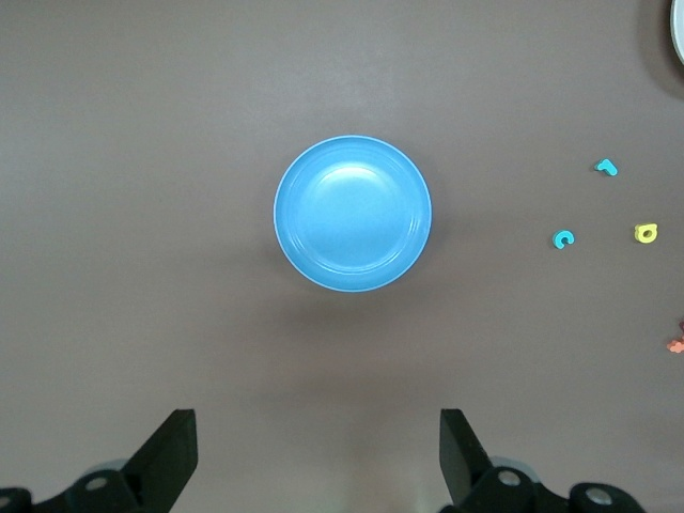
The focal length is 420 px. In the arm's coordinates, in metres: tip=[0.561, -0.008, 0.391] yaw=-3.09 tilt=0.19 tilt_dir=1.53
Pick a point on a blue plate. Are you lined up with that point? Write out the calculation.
Blue plate: at (353, 208)
Spot straight below the gripper: (342, 227)
Gap right in the picture ≈ 0.015 m
Gap up in the picture ≈ 0.023 m
Picture right, in the arm's axes = (cos(yaw), sin(yaw)) = (cos(-3.09), sin(-3.09)) = (-0.999, -0.052)
Picture up, in the arm's axes = (-sin(yaw), cos(yaw)) = (0.052, -0.999)
Move = gap right × picture right + gap up × picture up = 0.015 × (-0.999, -0.052) + 0.023 × (0.052, -0.999) = (-0.014, -0.024) m
New position = tip + move = (0.561, -0.008) + (-0.014, -0.024) = (0.547, -0.032) m
Distance to move = √((-0.014)² + (-0.024)²) = 0.028 m
Lined up (within 0.02 m)? 0.028 ≥ 0.02, so no
